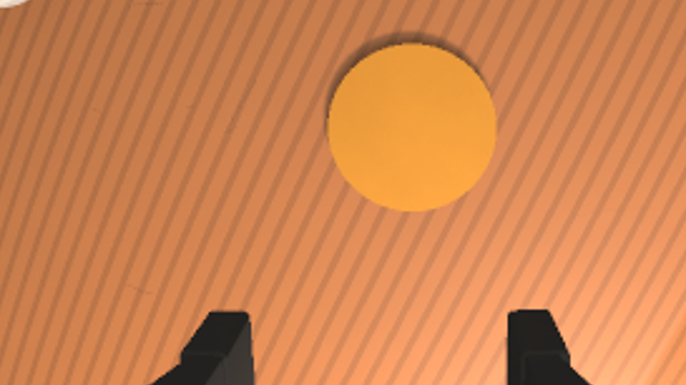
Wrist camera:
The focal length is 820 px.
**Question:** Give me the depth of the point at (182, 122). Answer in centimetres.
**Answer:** 45.3 centimetres.

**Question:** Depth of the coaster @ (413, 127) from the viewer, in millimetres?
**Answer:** 435 millimetres.

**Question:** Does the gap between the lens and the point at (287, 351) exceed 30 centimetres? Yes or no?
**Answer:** Yes.

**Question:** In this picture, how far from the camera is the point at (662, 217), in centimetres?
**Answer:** 43.5 centimetres.

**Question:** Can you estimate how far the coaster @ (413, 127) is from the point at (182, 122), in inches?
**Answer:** 5.1 inches.

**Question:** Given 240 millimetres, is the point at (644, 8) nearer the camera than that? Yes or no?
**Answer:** No.

